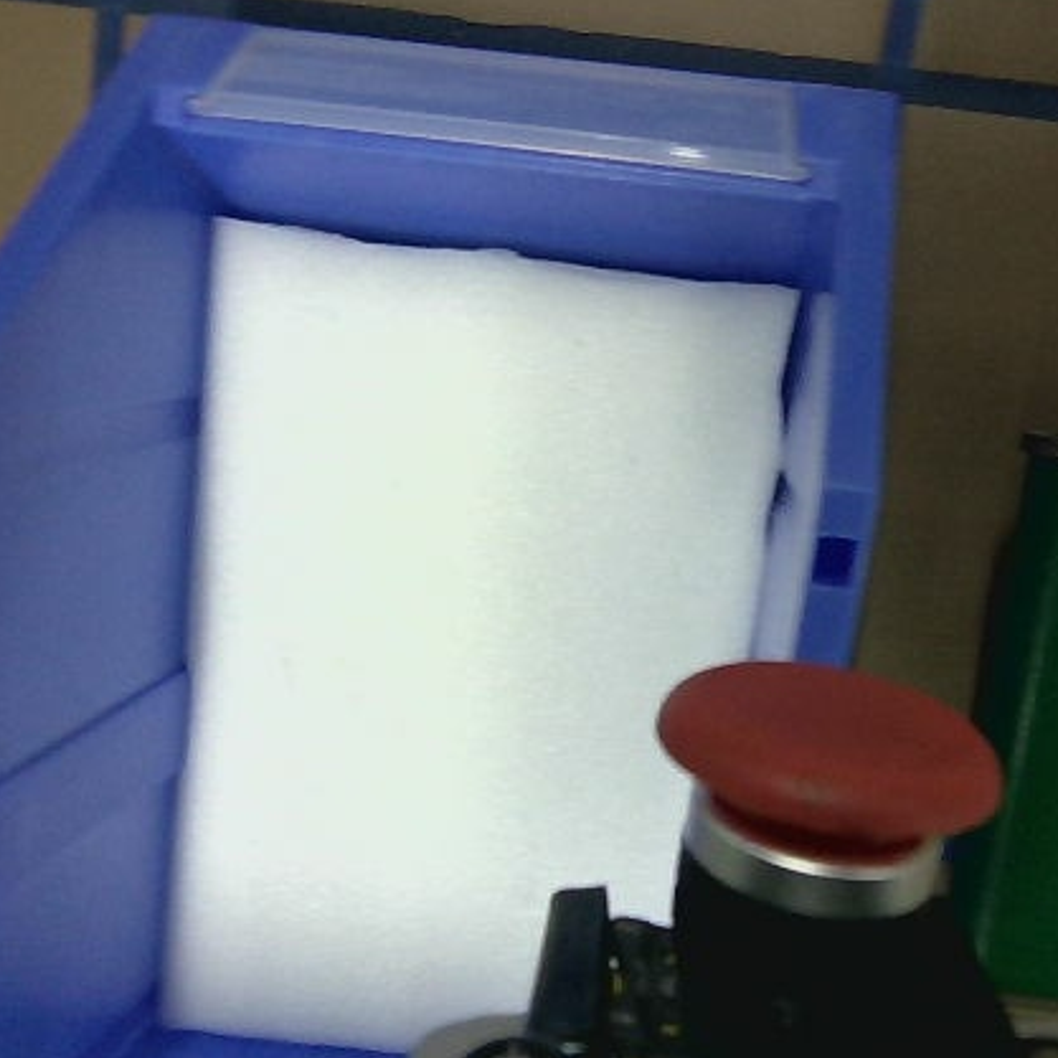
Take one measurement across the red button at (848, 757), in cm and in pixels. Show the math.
Actual size ≈ 4.0 cm
Edges: (661, 725), (1001, 784)
Size in the image = √((1001 − 661)² + (784 − 725)²) = 345 px
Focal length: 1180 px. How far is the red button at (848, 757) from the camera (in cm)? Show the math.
Distance = focal length × actual size ÷ size in the image = 1180 × 4.0 ÷ 345 = 13.7 cm
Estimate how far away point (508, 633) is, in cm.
36.7
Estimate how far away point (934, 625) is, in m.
0.381
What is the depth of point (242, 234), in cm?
34.6
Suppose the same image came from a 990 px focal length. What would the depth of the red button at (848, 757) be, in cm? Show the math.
Distance = focal length × actual size ÷ size in the image = 990 × 4.0 ÷ 345 = 11.5 cm
